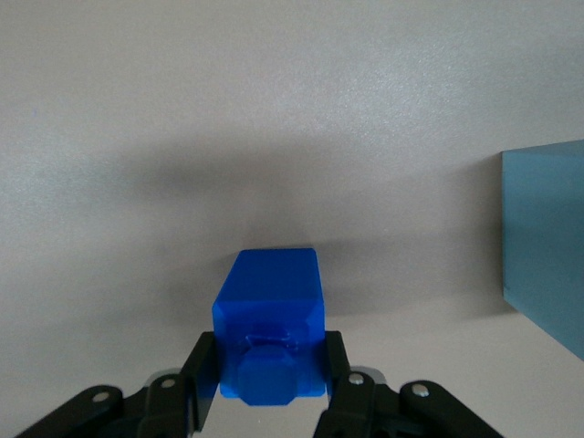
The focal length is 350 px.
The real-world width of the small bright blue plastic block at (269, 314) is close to 4 centimeters.
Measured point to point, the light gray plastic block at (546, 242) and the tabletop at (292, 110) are 14 centimeters apart.
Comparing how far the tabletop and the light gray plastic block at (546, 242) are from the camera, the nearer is the light gray plastic block.
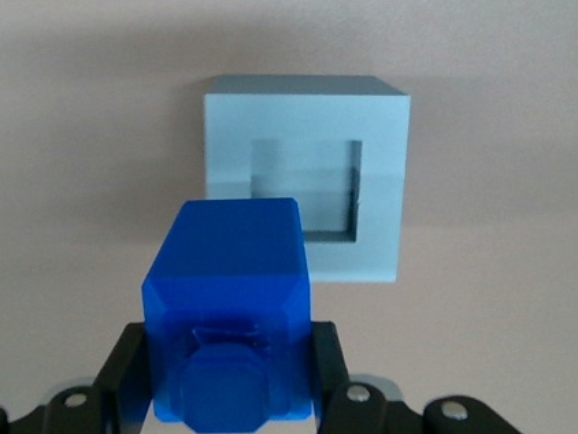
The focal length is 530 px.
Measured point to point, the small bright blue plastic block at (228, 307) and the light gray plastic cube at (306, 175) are 12 centimeters apart.
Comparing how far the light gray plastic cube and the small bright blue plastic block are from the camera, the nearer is the small bright blue plastic block.
